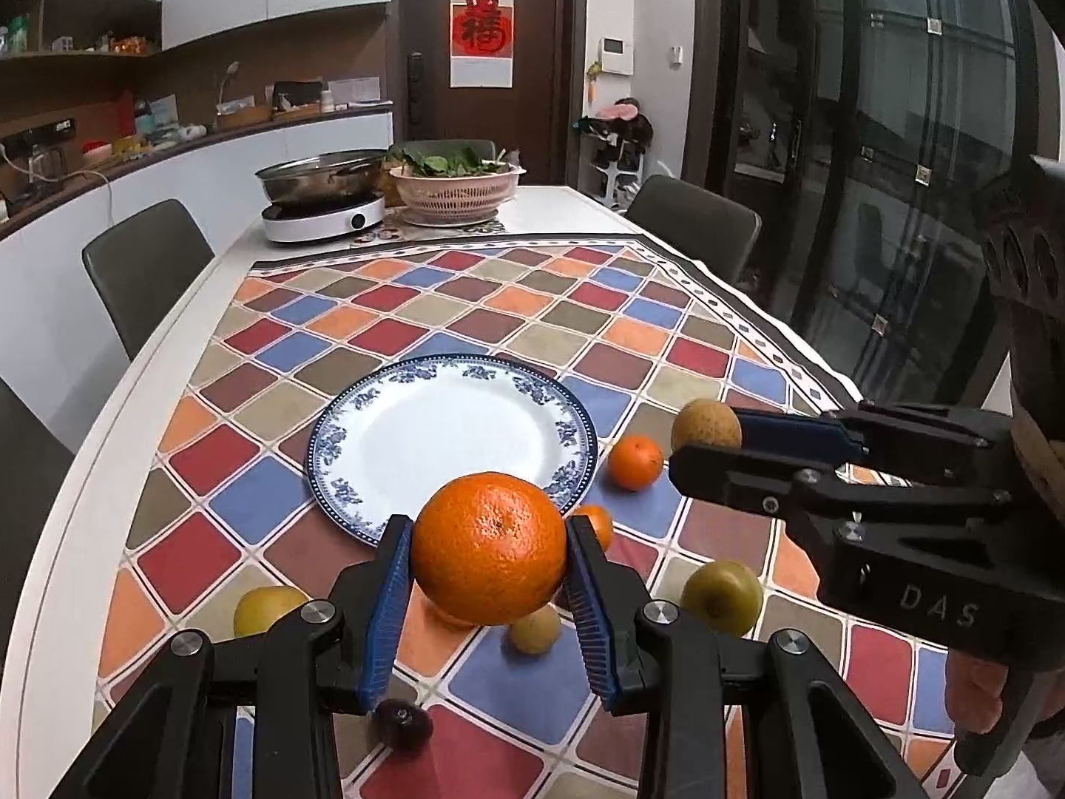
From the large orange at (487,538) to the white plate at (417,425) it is 10.8 inches.
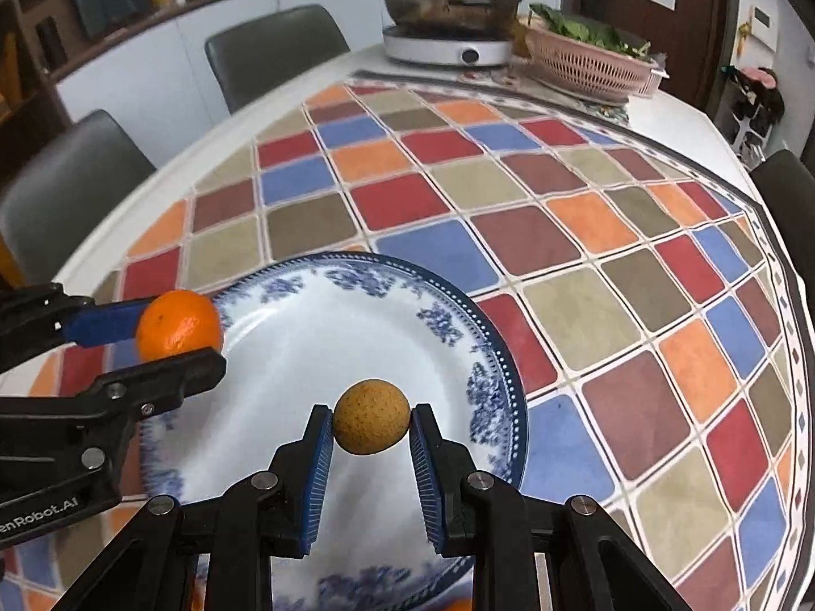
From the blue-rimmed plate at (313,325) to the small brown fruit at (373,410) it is 4.4 inches.
